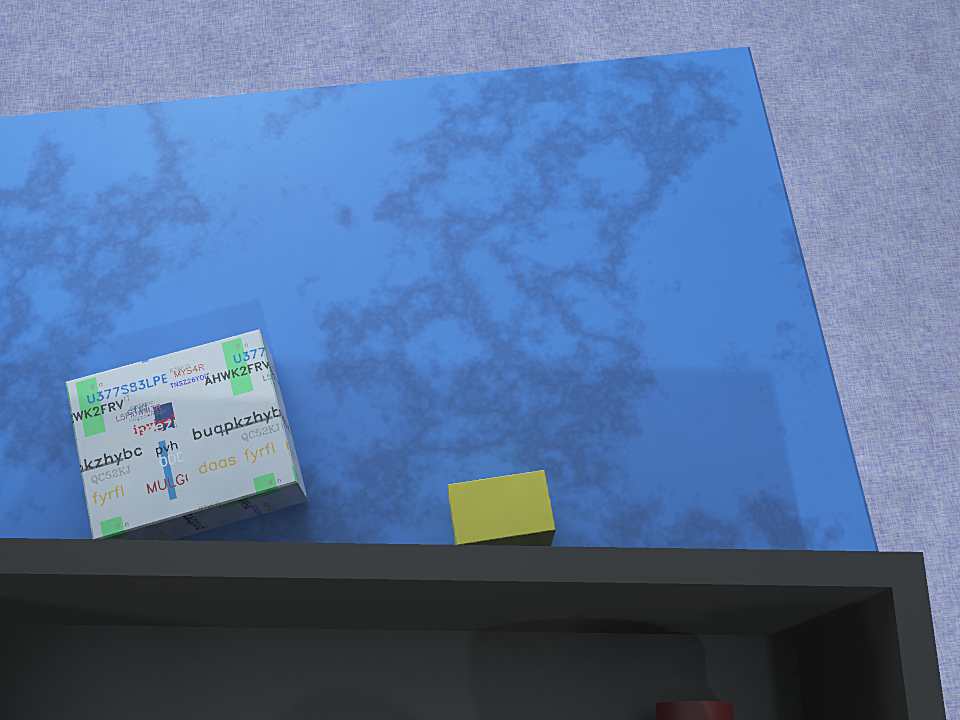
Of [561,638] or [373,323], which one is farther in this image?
[373,323]

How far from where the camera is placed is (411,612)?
0.42m

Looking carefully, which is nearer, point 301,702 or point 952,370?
point 301,702

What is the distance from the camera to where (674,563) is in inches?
14.25

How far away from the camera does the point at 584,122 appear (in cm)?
56.9

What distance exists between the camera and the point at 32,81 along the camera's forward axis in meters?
1.50

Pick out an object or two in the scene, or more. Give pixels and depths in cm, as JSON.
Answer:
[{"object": "box", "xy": [184, 441], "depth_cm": 46.9}]

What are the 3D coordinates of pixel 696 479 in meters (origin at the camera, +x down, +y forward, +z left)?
(0.055, 0.497, -0.099)

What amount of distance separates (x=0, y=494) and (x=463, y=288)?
9.22 inches

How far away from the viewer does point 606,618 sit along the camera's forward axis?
1.411 ft

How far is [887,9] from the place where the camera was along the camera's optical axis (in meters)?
1.55

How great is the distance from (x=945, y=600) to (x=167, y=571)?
3.620ft

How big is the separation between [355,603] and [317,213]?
0.725 feet

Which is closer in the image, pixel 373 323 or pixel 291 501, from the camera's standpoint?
pixel 291 501

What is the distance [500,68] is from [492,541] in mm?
1161

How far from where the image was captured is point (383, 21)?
154.3 cm

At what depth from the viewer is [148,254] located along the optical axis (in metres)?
0.54

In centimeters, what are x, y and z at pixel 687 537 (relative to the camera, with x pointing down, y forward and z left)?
(8.0, 48.7, -9.3)
